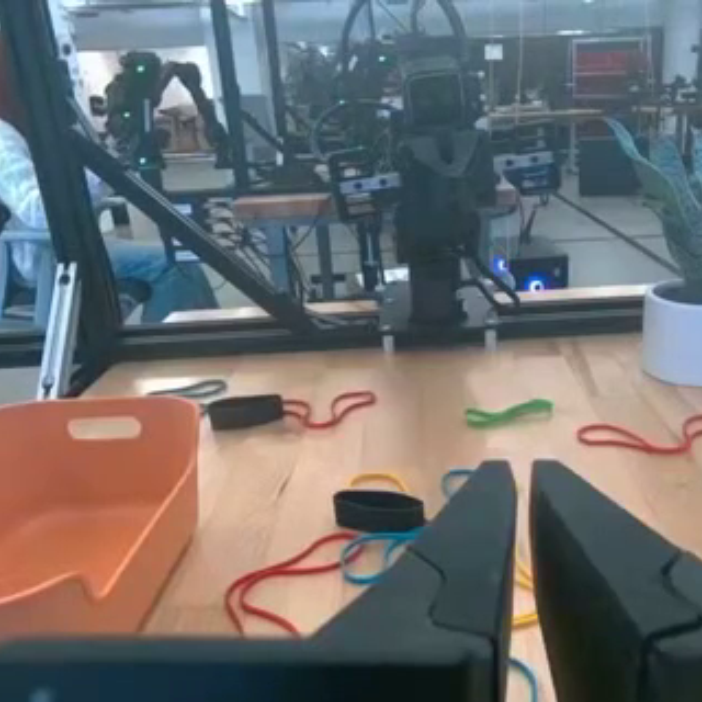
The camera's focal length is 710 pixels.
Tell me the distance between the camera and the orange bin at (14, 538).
around 0.437 metres
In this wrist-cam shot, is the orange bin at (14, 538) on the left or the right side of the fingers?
left
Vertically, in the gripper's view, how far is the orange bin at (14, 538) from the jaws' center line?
down: 0.182 metres
